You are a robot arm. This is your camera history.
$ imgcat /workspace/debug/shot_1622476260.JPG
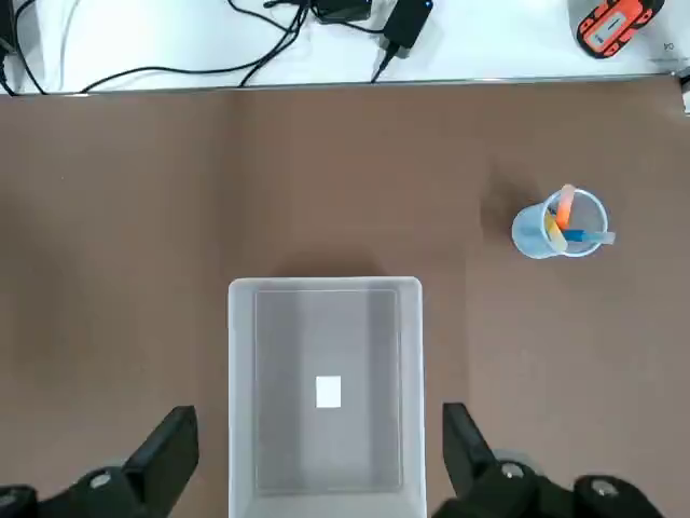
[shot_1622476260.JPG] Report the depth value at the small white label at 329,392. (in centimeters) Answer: 60.3
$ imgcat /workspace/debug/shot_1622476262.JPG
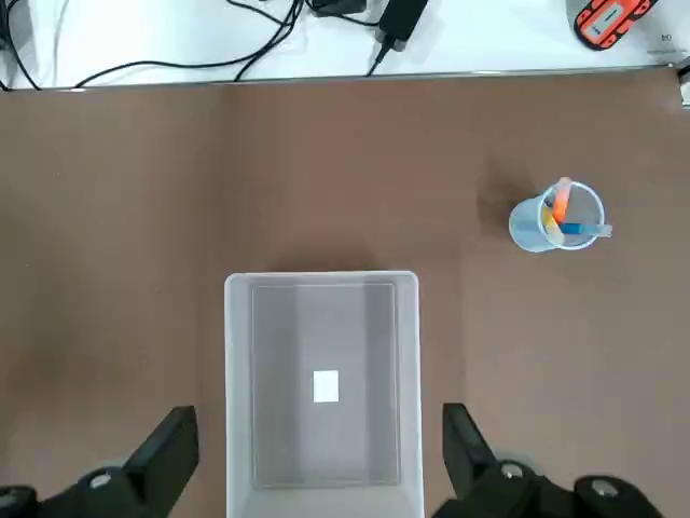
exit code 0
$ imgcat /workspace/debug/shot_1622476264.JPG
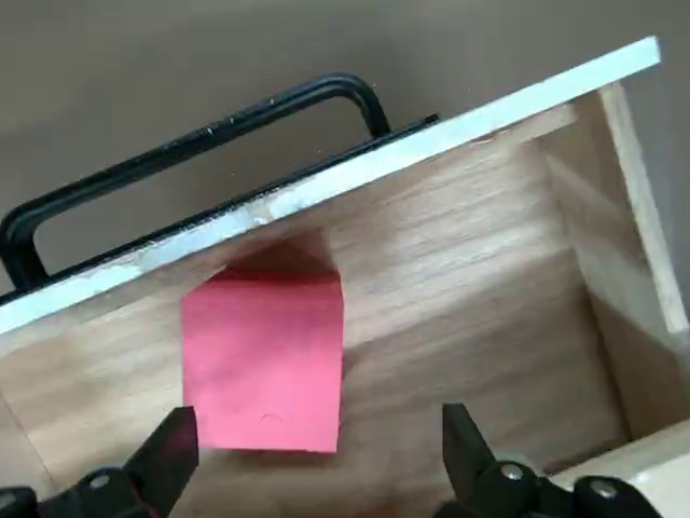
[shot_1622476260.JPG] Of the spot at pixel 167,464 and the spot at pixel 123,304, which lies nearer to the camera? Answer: spot at pixel 167,464
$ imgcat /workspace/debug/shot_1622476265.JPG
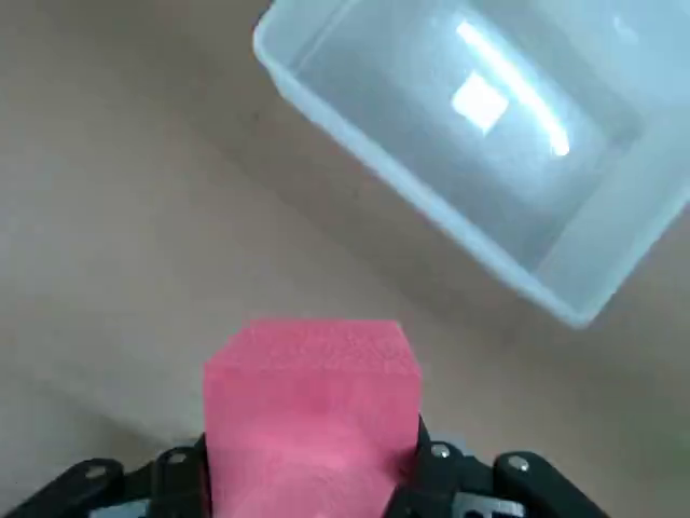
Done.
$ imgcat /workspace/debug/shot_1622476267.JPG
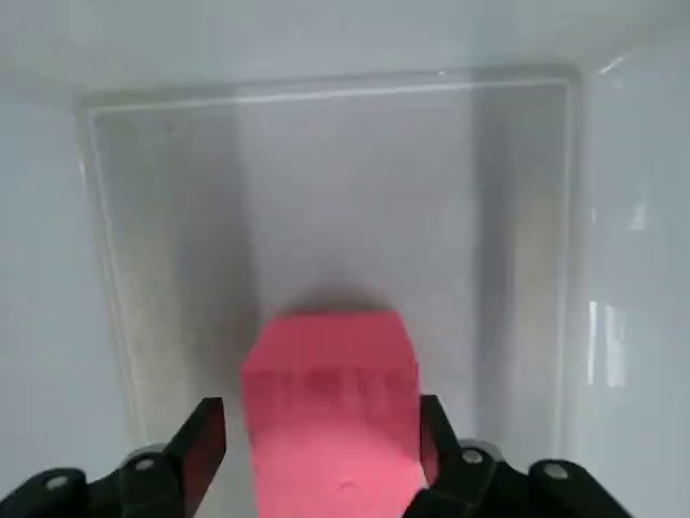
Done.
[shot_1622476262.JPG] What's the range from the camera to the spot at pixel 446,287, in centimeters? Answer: 62.1
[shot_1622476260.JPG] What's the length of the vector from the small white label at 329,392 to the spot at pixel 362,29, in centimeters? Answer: 55.7
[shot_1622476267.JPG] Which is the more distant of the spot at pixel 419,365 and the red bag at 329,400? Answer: spot at pixel 419,365
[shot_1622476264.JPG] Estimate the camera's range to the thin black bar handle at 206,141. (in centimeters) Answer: 16.3
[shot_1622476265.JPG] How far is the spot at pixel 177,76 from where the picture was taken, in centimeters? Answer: 35.7
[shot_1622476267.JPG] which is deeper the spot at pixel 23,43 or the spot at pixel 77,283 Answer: spot at pixel 77,283
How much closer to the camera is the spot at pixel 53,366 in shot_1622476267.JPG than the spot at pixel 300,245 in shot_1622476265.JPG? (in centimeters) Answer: 22.6
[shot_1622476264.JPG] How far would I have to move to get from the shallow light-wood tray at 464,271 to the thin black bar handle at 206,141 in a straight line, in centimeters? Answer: 13.3
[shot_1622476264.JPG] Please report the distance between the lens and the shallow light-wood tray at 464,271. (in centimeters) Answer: 20.8
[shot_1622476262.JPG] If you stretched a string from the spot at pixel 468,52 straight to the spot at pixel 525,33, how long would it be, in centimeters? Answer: 9.8
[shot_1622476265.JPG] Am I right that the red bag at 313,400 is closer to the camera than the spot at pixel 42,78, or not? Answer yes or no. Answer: Yes.
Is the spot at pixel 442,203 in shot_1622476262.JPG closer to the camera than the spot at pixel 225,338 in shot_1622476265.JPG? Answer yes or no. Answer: No.
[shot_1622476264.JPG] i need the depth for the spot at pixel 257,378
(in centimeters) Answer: 15.9
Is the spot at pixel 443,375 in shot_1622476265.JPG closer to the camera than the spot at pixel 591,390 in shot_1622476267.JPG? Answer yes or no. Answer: No.
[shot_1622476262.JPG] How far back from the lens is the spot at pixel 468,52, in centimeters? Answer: 64.9
